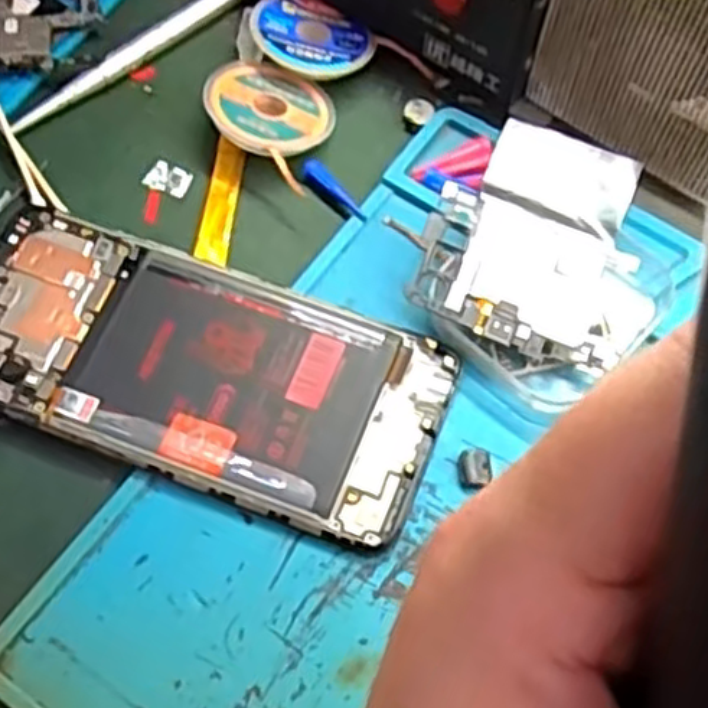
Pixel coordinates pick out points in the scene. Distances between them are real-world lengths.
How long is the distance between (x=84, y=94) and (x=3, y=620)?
19.1 cm

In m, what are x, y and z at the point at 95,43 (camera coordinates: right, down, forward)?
(-0.096, -0.114, 0.357)

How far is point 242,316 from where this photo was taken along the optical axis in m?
0.300

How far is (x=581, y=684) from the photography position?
0.103 m

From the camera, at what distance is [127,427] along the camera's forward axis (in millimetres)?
283

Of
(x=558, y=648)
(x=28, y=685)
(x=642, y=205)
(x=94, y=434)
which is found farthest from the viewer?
(x=642, y=205)

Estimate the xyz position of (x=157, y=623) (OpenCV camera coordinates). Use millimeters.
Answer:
(-57, 79, 263)

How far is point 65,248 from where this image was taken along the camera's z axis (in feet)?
1.020

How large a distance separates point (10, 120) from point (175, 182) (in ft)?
0.202

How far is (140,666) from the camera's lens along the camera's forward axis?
25.8 centimetres

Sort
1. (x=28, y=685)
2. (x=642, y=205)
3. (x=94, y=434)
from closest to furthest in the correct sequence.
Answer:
(x=28, y=685)
(x=94, y=434)
(x=642, y=205)

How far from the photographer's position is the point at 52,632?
262 millimetres

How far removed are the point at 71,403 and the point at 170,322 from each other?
0.132ft

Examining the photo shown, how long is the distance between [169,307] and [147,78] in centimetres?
10.7

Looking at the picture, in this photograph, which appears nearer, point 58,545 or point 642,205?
point 58,545

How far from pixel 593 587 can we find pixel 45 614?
0.208 meters

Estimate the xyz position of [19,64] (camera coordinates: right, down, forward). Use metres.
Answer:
(-0.121, -0.104, 0.348)

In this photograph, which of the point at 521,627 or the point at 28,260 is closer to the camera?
the point at 521,627

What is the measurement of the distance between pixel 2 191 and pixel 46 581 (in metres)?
0.143

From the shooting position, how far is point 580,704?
0.338 ft

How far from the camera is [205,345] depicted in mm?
292

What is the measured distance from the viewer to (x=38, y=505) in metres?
0.277

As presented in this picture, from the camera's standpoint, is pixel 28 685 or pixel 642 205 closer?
pixel 28 685
